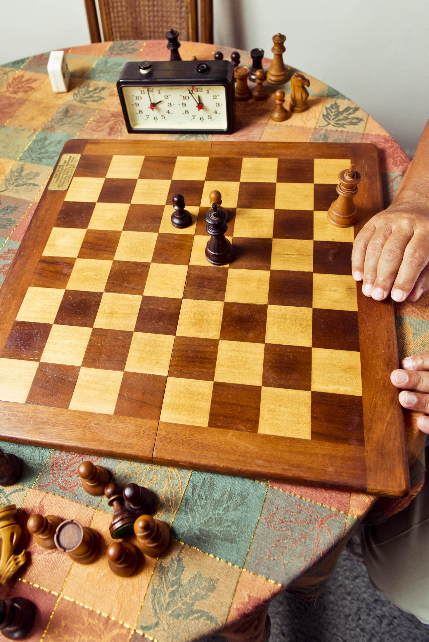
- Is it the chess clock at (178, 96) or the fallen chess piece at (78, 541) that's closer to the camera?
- The fallen chess piece.
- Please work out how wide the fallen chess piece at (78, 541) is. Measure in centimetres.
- ~3.8 cm.
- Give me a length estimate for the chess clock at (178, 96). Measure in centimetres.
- ~18.7 cm.
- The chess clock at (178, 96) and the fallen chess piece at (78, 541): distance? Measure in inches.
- ~27.1 in.
